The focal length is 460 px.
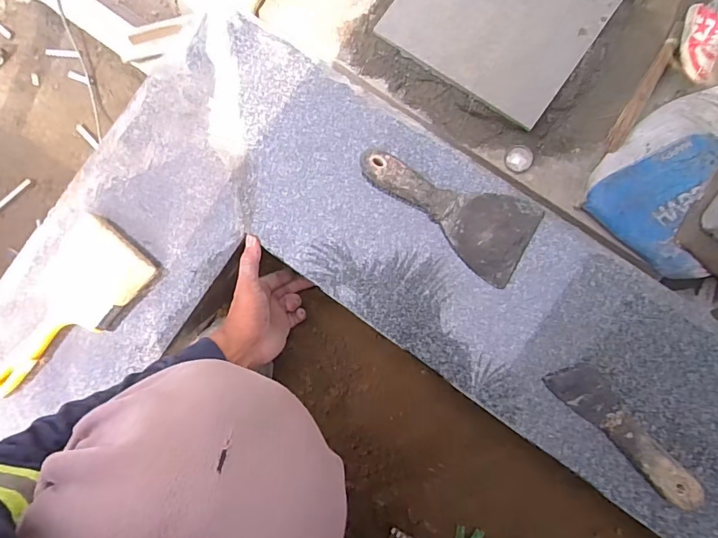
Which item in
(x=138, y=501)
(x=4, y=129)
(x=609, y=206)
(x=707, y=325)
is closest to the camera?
(x=138, y=501)

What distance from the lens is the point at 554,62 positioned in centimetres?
149.5

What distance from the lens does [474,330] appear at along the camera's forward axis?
19.30 inches

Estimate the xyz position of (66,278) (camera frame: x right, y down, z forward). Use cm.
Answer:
(-32.8, 1.1, 51.7)

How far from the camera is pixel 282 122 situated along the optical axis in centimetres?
53.1

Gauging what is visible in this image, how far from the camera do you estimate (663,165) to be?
1.48 meters

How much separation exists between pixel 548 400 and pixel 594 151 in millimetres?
1312

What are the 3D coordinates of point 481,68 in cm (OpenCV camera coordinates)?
(40.3, -65.8, 151.3)

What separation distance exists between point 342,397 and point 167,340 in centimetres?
22.0

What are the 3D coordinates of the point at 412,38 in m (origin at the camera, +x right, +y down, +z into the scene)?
(0.181, -0.775, 1.550)

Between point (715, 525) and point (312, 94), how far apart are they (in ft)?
2.01

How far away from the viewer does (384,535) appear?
0.56 meters

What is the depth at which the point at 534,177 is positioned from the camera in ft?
4.87

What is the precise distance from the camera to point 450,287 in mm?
497

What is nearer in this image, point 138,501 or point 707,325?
point 138,501

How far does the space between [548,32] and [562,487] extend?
57.35 inches

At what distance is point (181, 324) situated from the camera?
1.711ft

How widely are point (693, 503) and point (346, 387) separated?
374mm

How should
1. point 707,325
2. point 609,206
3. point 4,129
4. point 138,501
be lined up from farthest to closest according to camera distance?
point 4,129, point 609,206, point 707,325, point 138,501

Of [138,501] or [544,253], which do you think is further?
[544,253]

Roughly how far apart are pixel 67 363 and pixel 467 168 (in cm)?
50.5

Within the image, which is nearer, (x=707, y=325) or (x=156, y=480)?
(x=156, y=480)

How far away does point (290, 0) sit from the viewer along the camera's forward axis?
1.67 m
